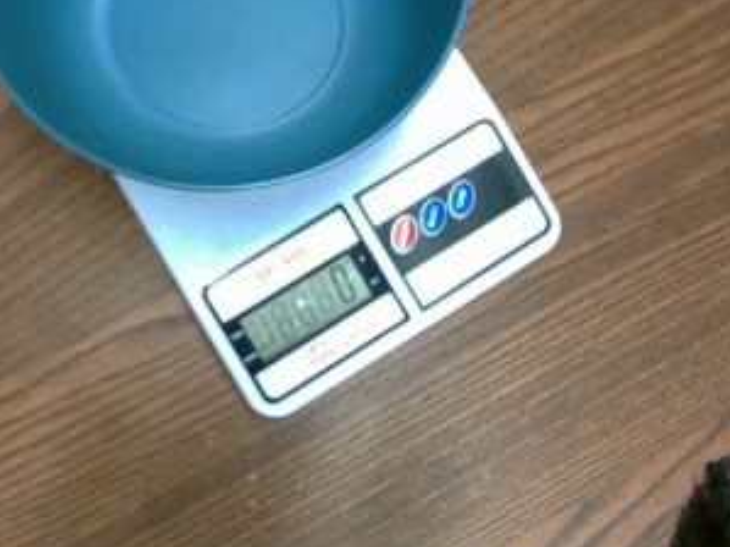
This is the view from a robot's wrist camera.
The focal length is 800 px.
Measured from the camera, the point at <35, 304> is thirty-three centimetres away.
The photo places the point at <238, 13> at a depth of thirty-two centimetres.
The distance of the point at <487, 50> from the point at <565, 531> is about twenty-one centimetres.
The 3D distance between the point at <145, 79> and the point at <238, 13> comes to five centimetres.
